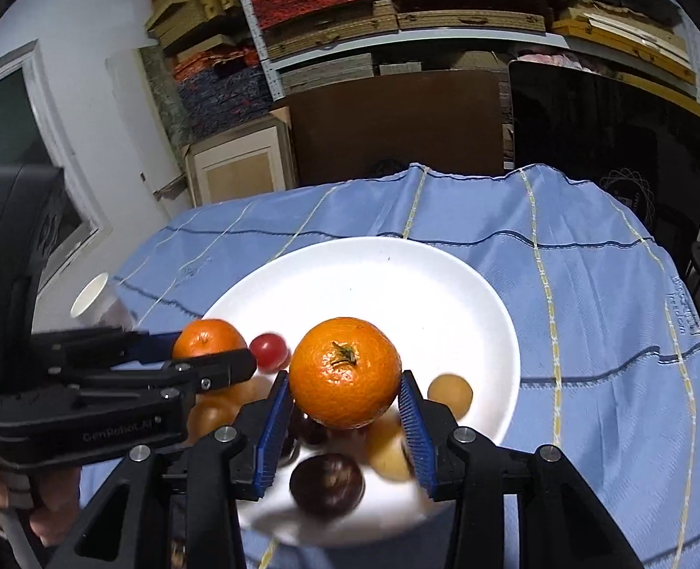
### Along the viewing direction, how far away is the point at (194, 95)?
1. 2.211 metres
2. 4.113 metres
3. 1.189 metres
3.

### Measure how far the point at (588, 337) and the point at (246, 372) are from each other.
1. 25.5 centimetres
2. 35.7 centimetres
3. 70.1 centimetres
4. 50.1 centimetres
1.

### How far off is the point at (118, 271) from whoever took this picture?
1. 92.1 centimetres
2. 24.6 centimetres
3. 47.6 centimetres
3.

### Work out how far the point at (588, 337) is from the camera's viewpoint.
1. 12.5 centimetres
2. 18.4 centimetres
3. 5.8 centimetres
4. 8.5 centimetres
2.

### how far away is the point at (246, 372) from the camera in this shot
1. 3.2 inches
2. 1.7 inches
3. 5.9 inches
3.

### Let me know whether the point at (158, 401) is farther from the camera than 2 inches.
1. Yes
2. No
1.

